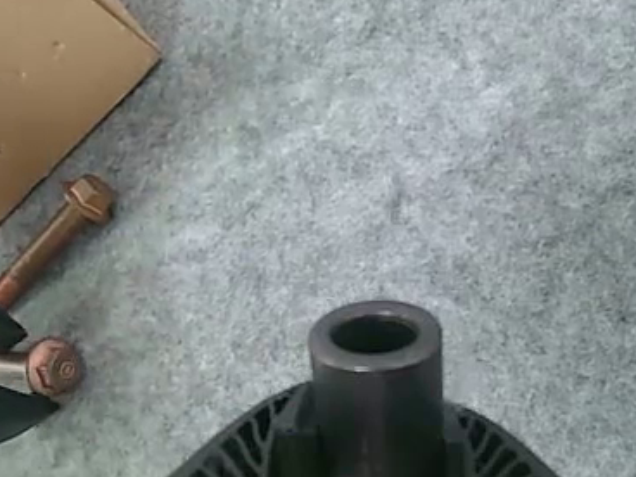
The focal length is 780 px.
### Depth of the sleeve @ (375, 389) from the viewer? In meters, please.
0.109

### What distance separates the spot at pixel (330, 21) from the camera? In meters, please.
0.288

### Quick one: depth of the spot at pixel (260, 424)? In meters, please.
0.121

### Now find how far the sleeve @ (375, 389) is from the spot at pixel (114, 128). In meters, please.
0.237

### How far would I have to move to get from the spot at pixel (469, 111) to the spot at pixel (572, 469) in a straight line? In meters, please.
0.116

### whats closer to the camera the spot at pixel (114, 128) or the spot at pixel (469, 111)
spot at pixel (469, 111)

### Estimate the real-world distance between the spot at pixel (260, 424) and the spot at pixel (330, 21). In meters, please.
0.198

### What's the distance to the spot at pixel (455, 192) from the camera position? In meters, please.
0.243

